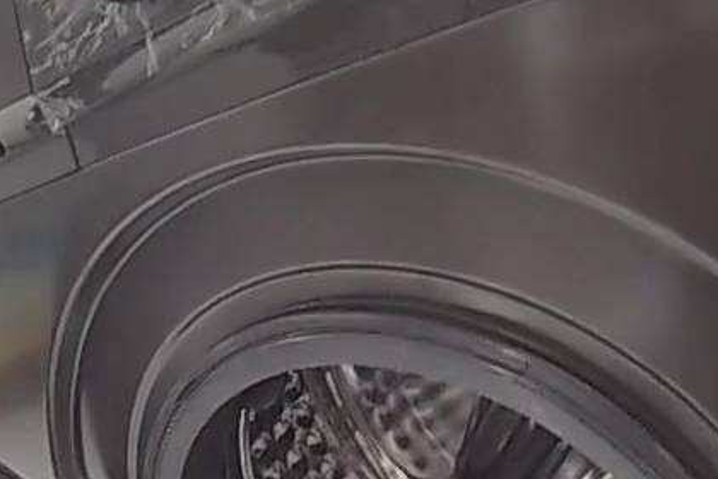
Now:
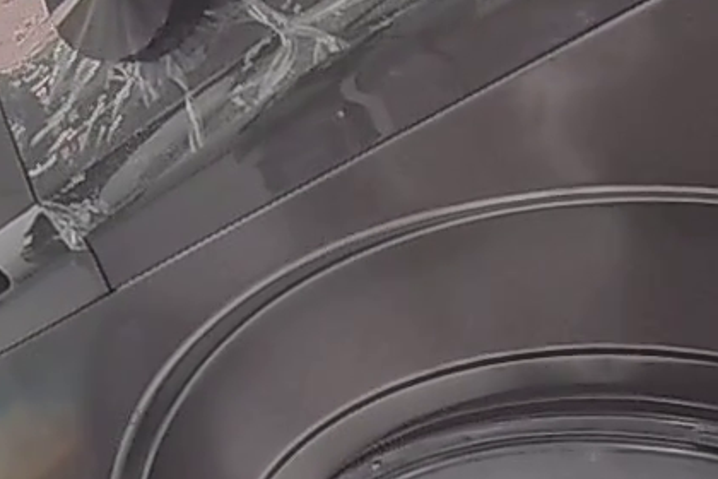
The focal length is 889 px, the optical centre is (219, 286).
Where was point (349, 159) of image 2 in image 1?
[255, 99]
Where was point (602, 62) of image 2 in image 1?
[431, 60]
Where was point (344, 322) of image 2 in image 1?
[242, 219]
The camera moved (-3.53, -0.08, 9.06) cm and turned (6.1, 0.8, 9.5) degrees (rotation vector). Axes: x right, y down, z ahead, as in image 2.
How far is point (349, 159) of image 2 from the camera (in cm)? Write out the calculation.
Same point in image 1: (255, 99)
Lens distortion: small
Without the rotation = (255, 99) rotated by (-6.1, -0.8, -9.5) degrees = (219, 193)
Shift in x = 219 - 349 = -130 px
Pixels from centre = 219 - 219 = 0 px
Depth = (focal length × move right - pixels from centre × move ahead) / shift = (889 × (-3.53) - 0 × 9.06) / (-130) = (-3138.17 - 0) / (-130) = -3138.17 / (-130) = 24.1 cm
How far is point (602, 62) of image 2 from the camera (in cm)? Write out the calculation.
Same point in image 1: (431, 60)
Lens distortion: too large to triangulate
Estimated depth ≈ 19.4 cm
